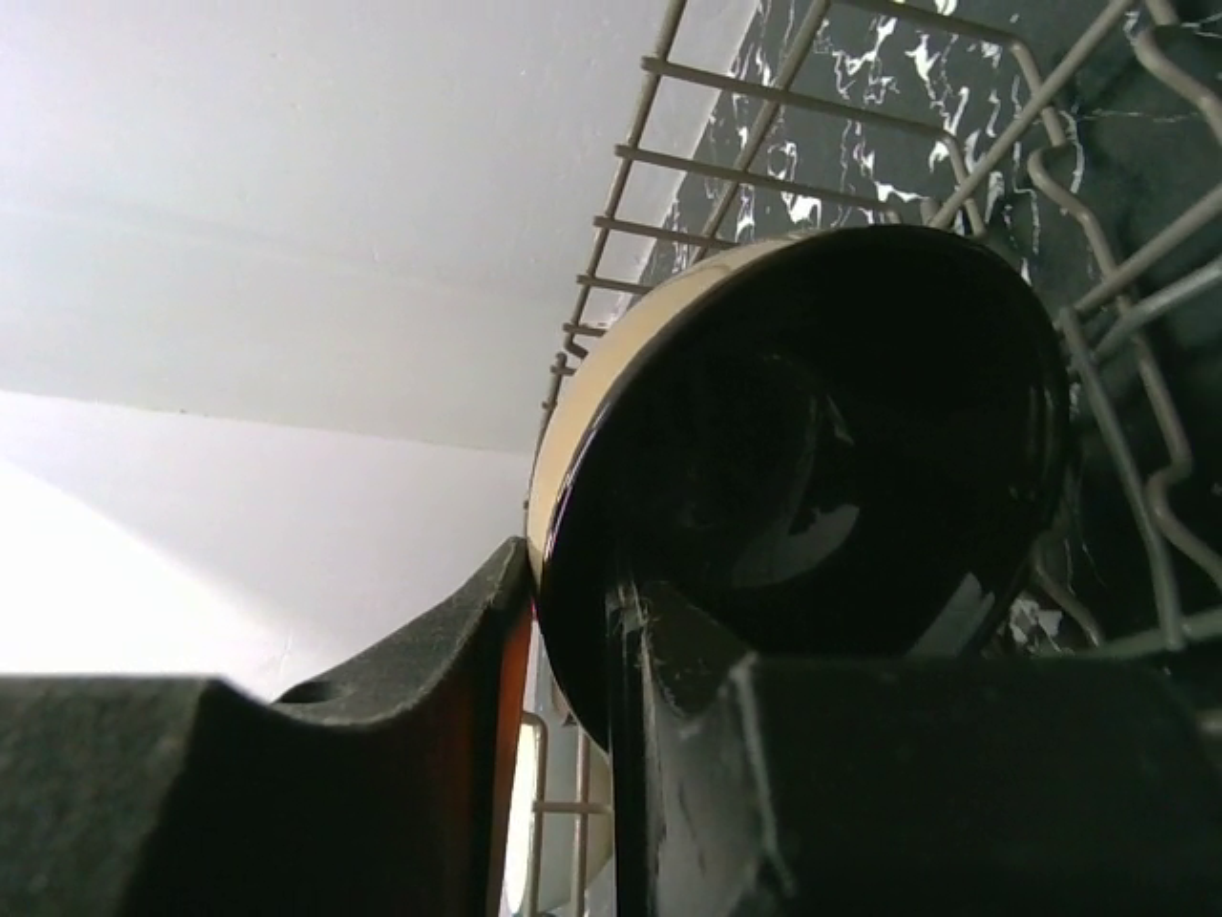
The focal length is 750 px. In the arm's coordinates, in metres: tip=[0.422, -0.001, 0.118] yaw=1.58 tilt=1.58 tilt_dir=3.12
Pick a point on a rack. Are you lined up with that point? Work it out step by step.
Rack: pixel (1104, 323)
Where the gripper would land, going straight down: (936, 596)
Gap right in the image ~ 0.049 m
Gap up in the image ~ 0.042 m
Image right, in the arm's axes = (cos(yaw), sin(yaw)) = (cos(1.58), sin(1.58)) = (-0.009, 1.000)
Image up, in the arm's axes = (-sin(yaw), cos(yaw)) = (-1.000, -0.009)
Move = gap right * image right + gap up * image up = 0.049 * (-0.009, 1.000) + 0.042 * (-1.000, -0.009) = (-0.042, 0.049) m
Goal = tip + move = (0.422, -0.001) + (-0.042, 0.049) = (0.380, 0.048) m
Distance to move = sqrt((-0.042)**2 + 0.049**2) = 0.065 m
Lined up (within 0.02 m)? 0.065 >= 0.02, so no
